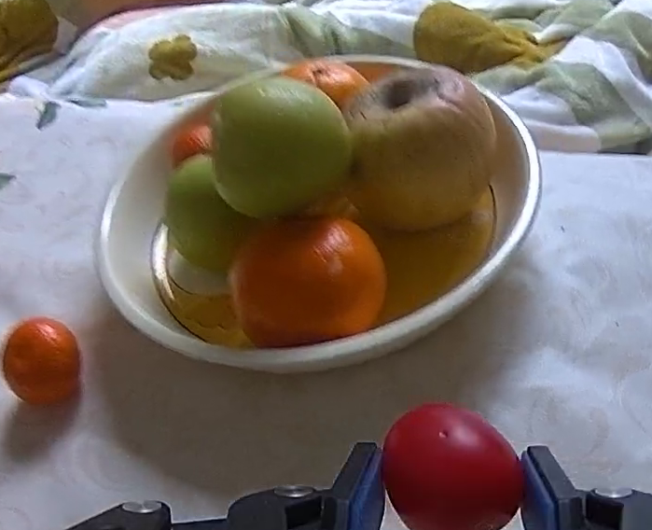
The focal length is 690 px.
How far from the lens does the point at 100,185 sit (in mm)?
388

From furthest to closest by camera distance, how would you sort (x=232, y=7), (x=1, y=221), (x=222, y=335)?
(x=232, y=7) > (x=1, y=221) > (x=222, y=335)

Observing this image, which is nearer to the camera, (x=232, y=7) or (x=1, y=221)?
(x=1, y=221)

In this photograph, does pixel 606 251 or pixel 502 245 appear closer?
pixel 502 245

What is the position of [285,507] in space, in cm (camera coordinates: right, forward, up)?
(-0.7, 9.6, -3.4)

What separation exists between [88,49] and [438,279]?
2.477 ft

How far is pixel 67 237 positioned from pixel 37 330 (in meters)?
0.099

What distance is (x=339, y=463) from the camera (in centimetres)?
24.2

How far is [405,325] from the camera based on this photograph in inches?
9.27

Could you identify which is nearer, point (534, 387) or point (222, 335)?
point (534, 387)

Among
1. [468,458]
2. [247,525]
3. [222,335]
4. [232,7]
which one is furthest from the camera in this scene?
[232,7]

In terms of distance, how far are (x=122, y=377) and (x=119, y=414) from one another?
0.061 ft

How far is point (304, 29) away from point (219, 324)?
57.3 cm

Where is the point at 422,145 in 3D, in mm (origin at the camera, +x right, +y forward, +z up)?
(36, 262, 46)

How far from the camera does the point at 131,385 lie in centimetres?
28.4

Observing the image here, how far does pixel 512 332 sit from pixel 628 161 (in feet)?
0.470

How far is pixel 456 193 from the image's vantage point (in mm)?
272

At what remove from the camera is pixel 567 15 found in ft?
2.521

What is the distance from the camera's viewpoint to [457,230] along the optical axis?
11.70 inches

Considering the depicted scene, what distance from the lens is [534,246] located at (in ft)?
0.968

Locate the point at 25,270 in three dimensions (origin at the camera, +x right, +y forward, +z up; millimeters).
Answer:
(-162, 350, -1)

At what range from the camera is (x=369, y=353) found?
24.7cm

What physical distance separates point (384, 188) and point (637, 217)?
122mm
